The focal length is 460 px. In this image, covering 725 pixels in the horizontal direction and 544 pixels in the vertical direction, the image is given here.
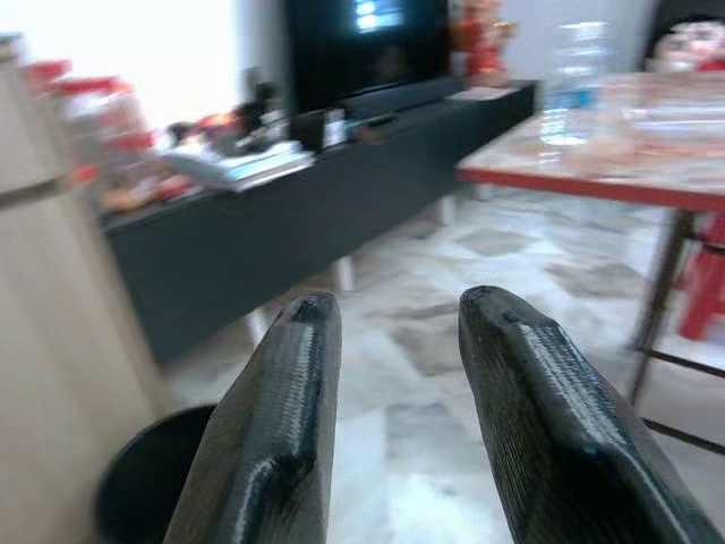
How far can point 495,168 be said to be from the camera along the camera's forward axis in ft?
1.704

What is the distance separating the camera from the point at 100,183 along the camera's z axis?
92.4 cm

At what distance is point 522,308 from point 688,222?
905 mm

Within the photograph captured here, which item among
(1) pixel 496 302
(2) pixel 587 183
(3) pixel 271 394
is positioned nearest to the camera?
(3) pixel 271 394

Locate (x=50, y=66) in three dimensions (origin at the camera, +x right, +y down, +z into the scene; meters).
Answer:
(-0.646, -0.416, 0.934)

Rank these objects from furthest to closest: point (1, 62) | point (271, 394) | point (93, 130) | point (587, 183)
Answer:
point (93, 130) → point (1, 62) → point (587, 183) → point (271, 394)

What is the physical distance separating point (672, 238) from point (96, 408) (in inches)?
42.47

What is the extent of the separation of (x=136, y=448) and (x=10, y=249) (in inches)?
15.47

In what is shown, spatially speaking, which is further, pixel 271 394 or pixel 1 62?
pixel 1 62

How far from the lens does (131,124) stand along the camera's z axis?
37.31 inches

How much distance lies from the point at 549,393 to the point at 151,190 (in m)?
1.068

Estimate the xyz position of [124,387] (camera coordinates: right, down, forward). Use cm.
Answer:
(-44.3, 21.4, 83.4)

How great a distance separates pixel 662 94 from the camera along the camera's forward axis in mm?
848

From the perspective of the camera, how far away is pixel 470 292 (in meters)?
0.099

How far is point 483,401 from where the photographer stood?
8.5 centimetres

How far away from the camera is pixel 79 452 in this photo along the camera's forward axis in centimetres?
80.5

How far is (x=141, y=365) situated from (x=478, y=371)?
0.890m

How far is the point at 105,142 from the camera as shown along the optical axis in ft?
3.015

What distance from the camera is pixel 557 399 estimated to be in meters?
0.060

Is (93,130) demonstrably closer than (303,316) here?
No

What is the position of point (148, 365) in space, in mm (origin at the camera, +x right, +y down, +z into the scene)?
(-408, 180, 857)

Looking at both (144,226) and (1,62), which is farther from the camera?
(144,226)

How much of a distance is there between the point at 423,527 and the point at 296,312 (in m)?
0.956
